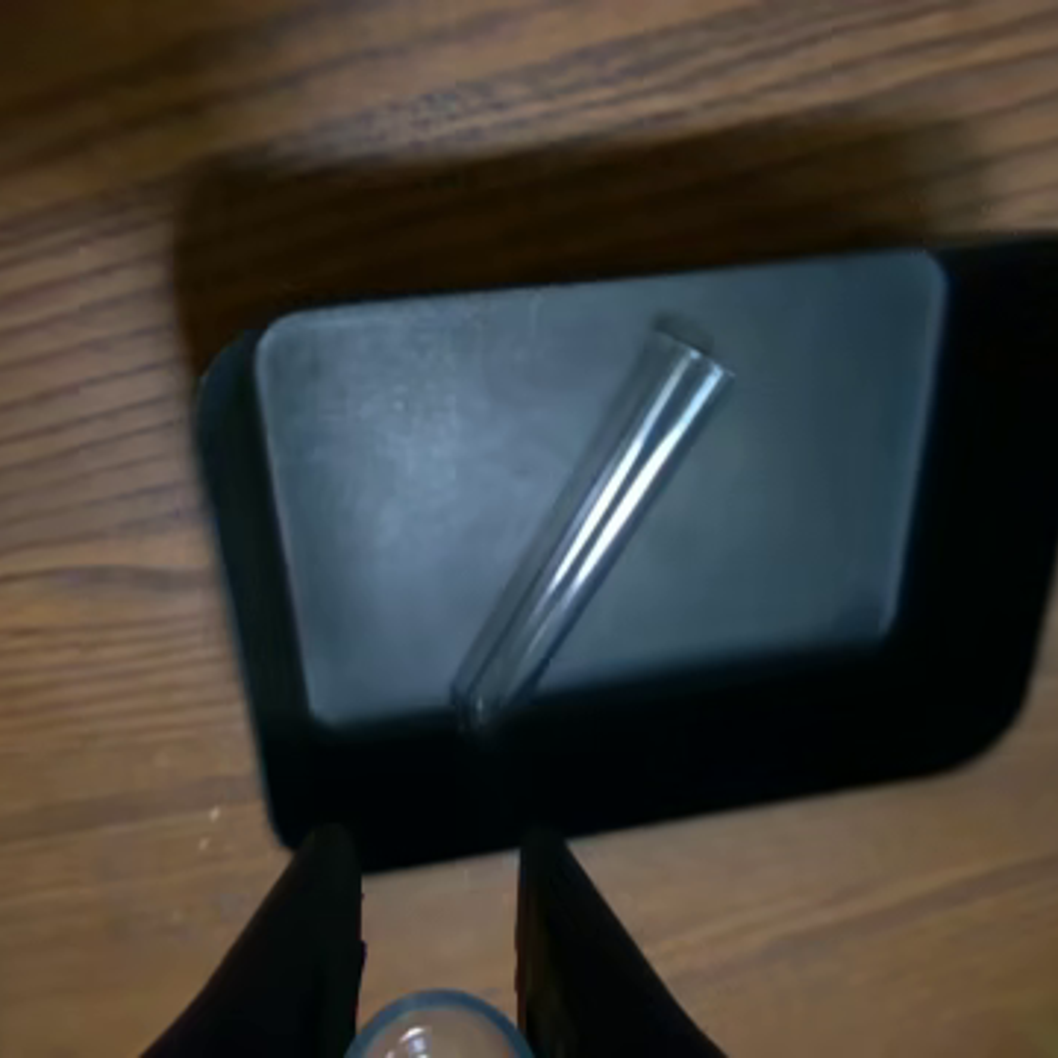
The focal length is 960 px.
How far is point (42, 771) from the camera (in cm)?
23.9
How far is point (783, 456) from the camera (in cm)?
23.2
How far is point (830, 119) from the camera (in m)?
0.202
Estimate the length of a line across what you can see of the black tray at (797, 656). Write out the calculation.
Physical size: about 12.6 cm
Edge pixels: (643, 280), (709, 808)
Size in the image = sqrt((709 - 643)^2 + (808 - 280)^2) = 532 px
